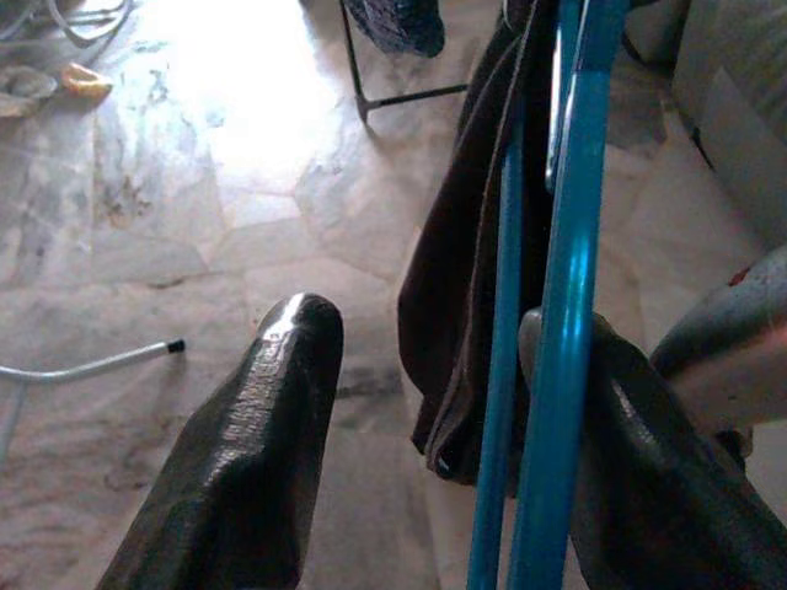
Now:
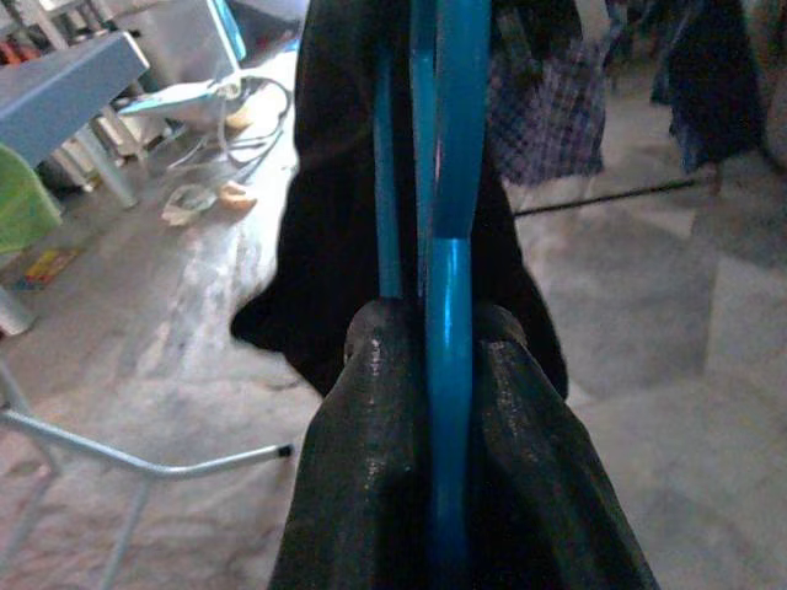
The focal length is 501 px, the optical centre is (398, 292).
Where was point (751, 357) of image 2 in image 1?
[607, 225]
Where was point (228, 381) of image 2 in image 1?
[102, 285]
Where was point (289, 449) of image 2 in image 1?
[182, 344]
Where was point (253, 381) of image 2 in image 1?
[132, 283]
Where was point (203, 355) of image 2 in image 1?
[69, 260]
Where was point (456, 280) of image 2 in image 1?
moved
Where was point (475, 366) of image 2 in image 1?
on the gripper
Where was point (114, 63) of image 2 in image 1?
out of view
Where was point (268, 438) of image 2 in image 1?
[156, 336]
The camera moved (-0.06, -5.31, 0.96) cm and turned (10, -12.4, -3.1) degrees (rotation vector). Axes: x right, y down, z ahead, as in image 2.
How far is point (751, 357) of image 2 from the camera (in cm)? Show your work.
Same point in image 1: (607, 225)
Lens distortion: small
With the camera's turn undone = (607, 225) rotated by (-10, 12.4, 3.1) degrees = (749, 326)
Shift in y = 326 - 357 = -31 px
Pixels from centre = 326 - 292 = 34 px
Depth = (focal length * move down - pixels from centre * move ahead) / shift = (501 * (-5.31) - 34 * 0.96) / (-31) = (-2660.31 - 32.64) / (-31) = -2692.95 / (-31) = 86.9 cm
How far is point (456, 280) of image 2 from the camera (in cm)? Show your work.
Same point in image 1: it moved, so can't triangulate
Depth: about 7.2 cm
